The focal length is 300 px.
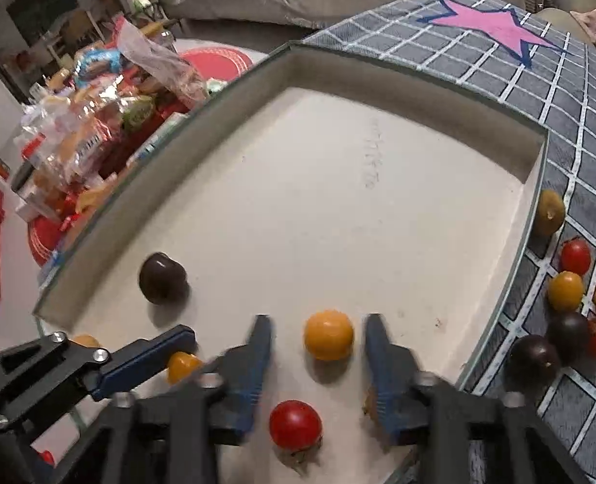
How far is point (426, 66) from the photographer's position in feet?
0.719

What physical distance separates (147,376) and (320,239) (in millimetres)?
112

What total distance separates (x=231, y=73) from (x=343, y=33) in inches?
18.38

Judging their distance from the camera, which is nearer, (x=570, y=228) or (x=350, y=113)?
(x=570, y=228)

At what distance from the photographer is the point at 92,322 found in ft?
0.535

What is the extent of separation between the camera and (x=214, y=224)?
0.575 feet

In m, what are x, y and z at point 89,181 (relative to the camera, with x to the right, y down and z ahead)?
(-0.388, -0.113, 0.447)

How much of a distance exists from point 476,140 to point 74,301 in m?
0.296

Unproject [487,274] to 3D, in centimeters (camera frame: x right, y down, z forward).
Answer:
(9.5, 1.6, 12.8)

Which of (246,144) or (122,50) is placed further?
(122,50)

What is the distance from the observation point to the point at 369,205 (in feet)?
0.524

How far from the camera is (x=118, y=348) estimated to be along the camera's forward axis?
15.1 cm

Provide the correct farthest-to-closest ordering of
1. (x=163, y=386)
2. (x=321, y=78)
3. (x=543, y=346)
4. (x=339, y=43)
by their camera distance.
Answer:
1. (x=339, y=43)
2. (x=321, y=78)
3. (x=163, y=386)
4. (x=543, y=346)

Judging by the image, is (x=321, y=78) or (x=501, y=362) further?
(x=321, y=78)

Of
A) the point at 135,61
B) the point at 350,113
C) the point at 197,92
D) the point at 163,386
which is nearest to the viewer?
the point at 163,386

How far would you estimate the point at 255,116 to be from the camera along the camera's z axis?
0.709ft

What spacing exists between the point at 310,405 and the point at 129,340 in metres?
0.112

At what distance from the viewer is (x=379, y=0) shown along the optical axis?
2.421 ft

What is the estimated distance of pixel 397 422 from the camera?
58 mm

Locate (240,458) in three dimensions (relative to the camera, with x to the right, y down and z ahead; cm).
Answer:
(-2.9, 10.2, 11.2)

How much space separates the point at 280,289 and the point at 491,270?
10.9 cm

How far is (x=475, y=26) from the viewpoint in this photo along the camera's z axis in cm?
25.3

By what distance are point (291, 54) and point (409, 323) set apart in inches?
8.76
